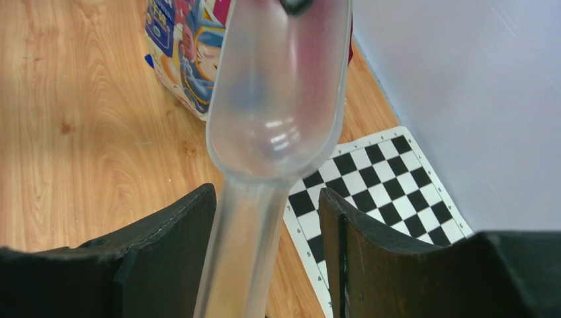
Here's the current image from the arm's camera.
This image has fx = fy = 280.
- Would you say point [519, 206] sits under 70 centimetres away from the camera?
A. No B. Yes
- B
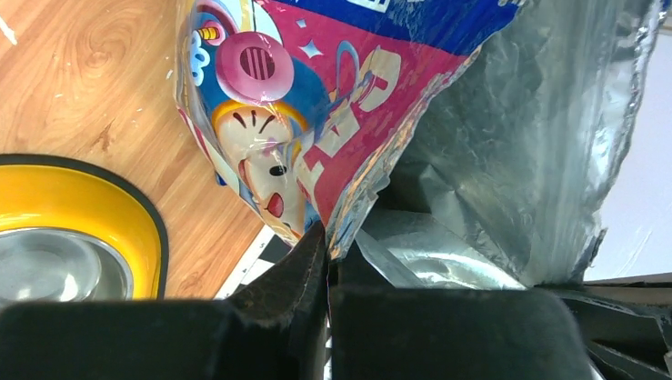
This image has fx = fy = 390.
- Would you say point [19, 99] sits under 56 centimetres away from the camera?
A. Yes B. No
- A
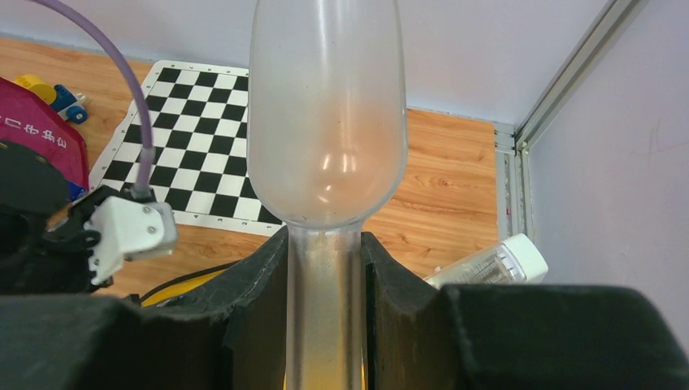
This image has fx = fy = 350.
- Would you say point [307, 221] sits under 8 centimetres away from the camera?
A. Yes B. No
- B
